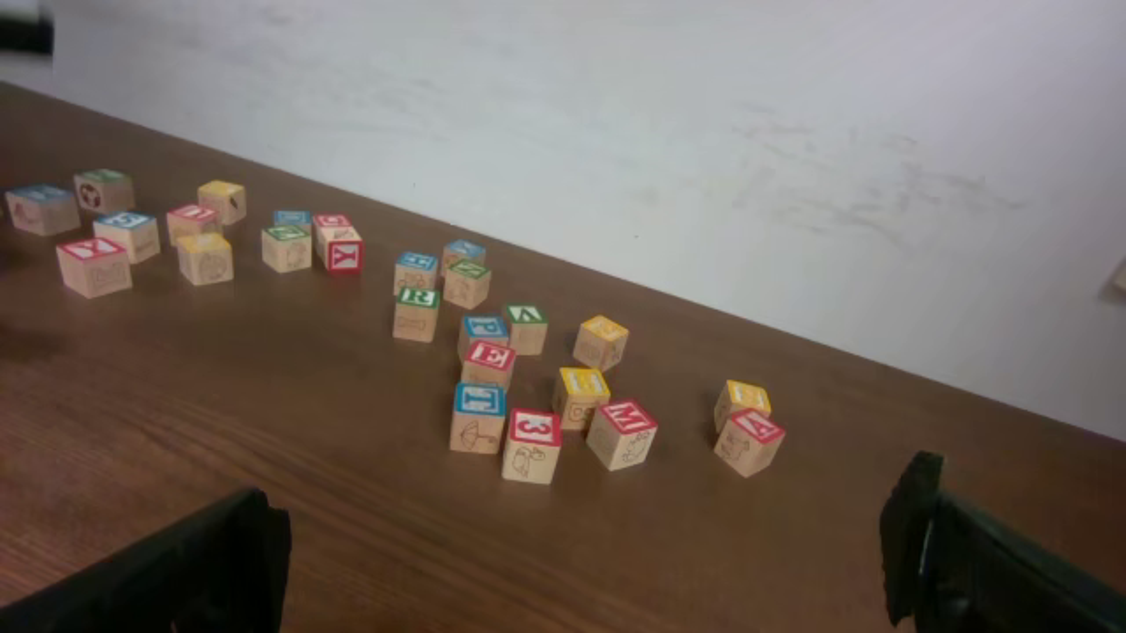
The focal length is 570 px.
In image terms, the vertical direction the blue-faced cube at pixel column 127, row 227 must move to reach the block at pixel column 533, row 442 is down.
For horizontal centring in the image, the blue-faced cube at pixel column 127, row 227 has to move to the right.
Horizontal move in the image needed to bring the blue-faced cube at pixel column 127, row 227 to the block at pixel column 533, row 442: right.
